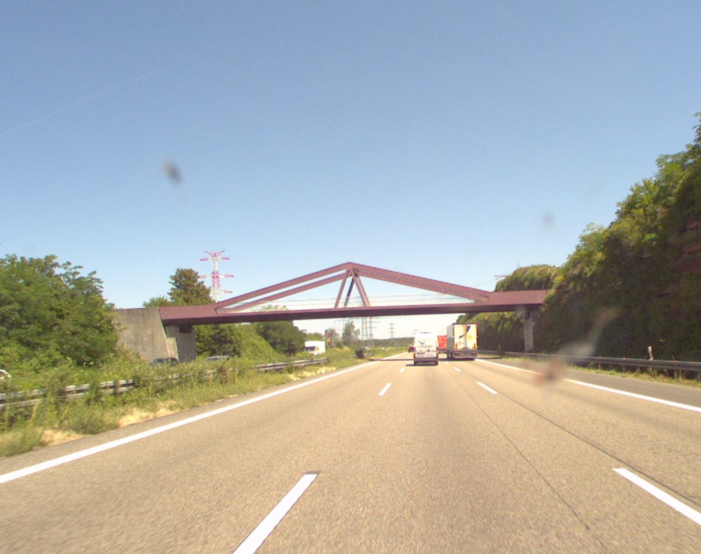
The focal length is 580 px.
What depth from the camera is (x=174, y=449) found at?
912 centimetres

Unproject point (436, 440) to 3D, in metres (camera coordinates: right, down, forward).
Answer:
(1.45, 2.64, 9.16)

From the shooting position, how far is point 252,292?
69156 millimetres

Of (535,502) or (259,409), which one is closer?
(535,502)

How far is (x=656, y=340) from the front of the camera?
94.2ft

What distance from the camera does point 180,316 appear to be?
70.0 meters

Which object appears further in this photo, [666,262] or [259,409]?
[666,262]

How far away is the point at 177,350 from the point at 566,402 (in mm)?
62041

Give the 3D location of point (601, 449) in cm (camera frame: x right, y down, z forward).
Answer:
(364, 245, 784)

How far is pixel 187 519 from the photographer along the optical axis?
526cm

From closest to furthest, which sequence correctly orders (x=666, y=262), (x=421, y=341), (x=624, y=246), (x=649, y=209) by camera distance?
(x=666, y=262)
(x=649, y=209)
(x=624, y=246)
(x=421, y=341)

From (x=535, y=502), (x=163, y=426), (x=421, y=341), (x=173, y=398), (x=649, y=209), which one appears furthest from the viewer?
(x=421, y=341)

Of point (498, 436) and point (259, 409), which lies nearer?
point (498, 436)

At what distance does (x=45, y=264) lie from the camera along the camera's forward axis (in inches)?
2283

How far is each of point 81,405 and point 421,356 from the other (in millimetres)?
34134

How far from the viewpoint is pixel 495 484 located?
5985 millimetres

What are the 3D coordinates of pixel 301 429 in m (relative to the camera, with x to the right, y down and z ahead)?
(-0.87, 2.87, 10.87)

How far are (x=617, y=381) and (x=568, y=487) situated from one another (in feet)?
59.2

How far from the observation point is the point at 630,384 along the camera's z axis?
1947cm

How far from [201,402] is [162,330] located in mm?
56310

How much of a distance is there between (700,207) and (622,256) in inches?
476

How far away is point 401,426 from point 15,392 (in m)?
7.34

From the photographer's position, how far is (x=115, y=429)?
465 inches
